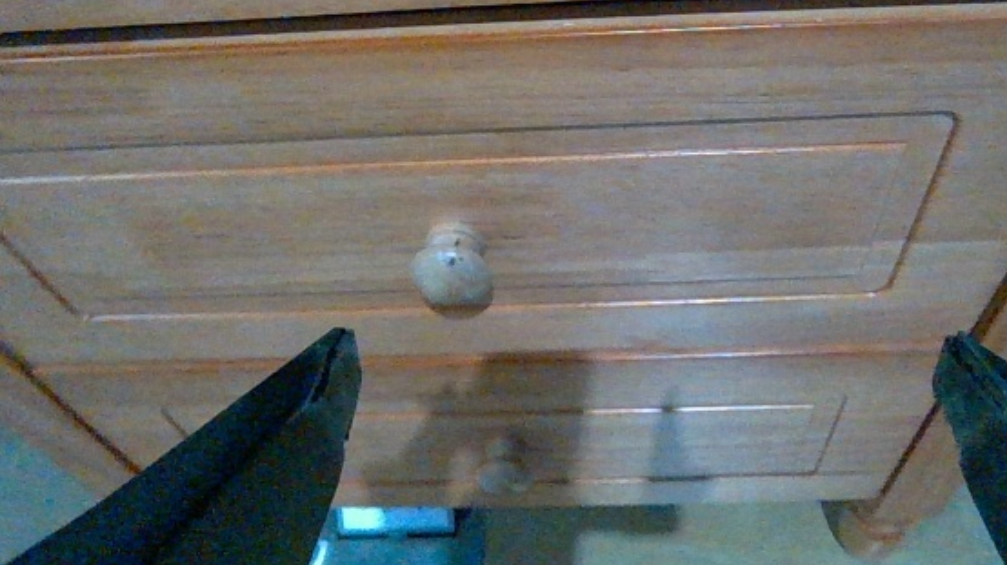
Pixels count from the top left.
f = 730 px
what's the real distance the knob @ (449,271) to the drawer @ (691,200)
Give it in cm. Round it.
Approximately 8cm.
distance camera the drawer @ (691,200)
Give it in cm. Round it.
Roughly 23cm.
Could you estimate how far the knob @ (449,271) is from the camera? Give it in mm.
Estimated at 239mm.
